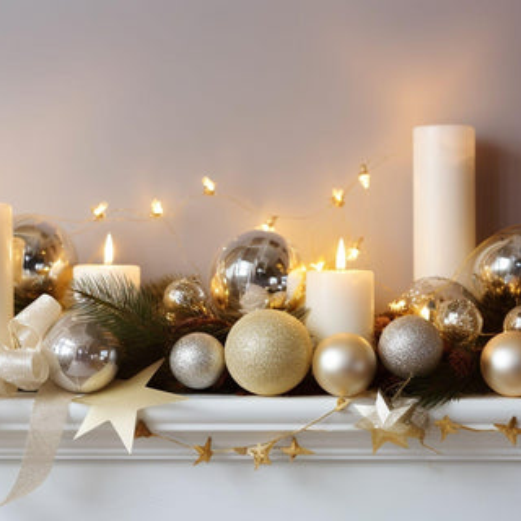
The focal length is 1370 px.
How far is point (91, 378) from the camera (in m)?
1.268
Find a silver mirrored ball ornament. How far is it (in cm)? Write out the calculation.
Position in the image: (80, 354)
Edges: (59, 319), (101, 386)
Apparent size = √((101 − 59)² + (386 − 319)²) = 79 px
True size ≈ 7.3 cm
Distance from the camera = focal length × true size ÷ apparent size = 1370 × 7.3 ÷ 79 = 126.6 cm
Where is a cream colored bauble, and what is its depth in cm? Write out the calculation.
Position in the image: (267, 352)
Edges: (225, 359), (311, 345)
Apparent size = √((311 − 225)² + (359 − 345)²) = 87 px
True size ≈ 8.0 cm
Distance from the camera = focal length × true size ÷ apparent size = 1370 × 8.0 ÷ 87 = 126.0 cm
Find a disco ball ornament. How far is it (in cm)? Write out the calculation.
Position in the image: (41, 258)
Edges: (38, 215), (41, 293)
Apparent size = √((41 − 38)² + (293 − 215)²) = 78 px
True size ≈ 8.2 cm
Distance from the camera = focal length × true size ÷ apparent size = 1370 × 8.2 ÷ 78 = 144.0 cm
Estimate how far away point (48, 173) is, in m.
1.523
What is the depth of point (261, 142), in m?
1.521
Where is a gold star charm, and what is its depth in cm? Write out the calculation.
Position in the image: (124, 404)
Edges: (75, 437), (183, 396)
Apparent size = √((183 − 75)² + (437 − 396)²) = 116 px
True size ≈ 10.5 cm
Distance from the camera = focal length × true size ÷ apparent size = 1370 × 10.5 ÷ 116 = 124.0 cm
